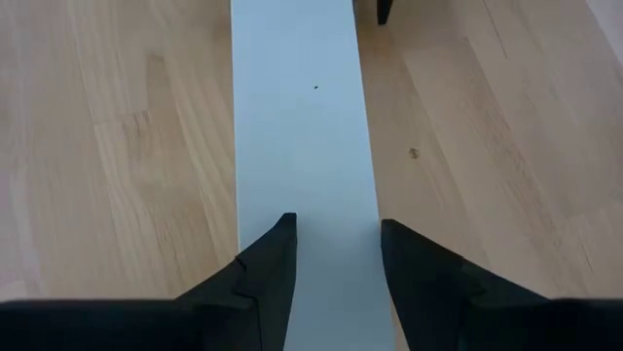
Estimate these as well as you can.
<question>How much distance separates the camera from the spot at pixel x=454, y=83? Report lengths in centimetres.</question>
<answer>15.9 cm from the camera.</answer>
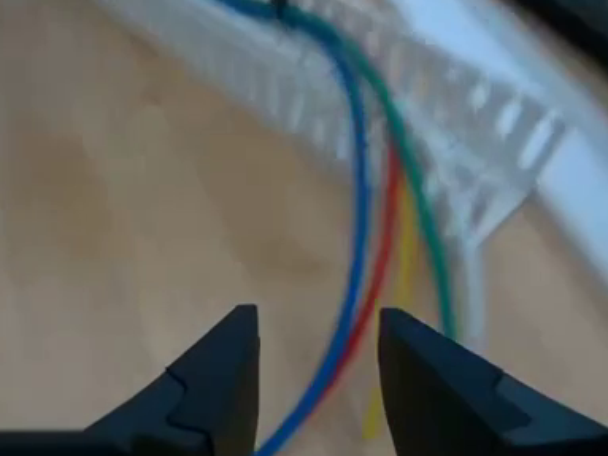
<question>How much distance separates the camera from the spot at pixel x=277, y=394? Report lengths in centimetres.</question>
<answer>17.8 cm from the camera.</answer>
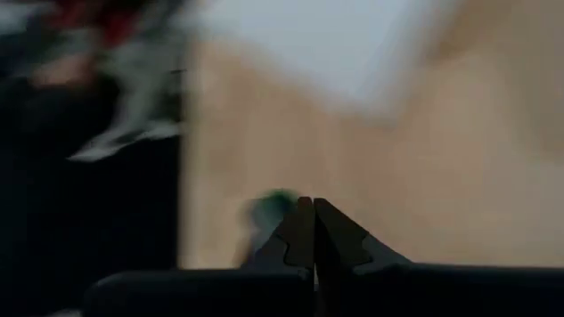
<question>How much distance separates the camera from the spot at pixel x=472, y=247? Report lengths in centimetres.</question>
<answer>18.9 cm from the camera.</answer>
